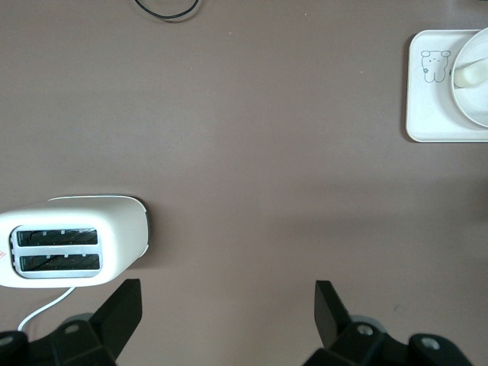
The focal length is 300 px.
How far away from the viewer does the toaster near x=77, y=240 sit? -> Roughly 50.8cm.
The toaster near x=77, y=240, left of the hand or right of it? -> Left.
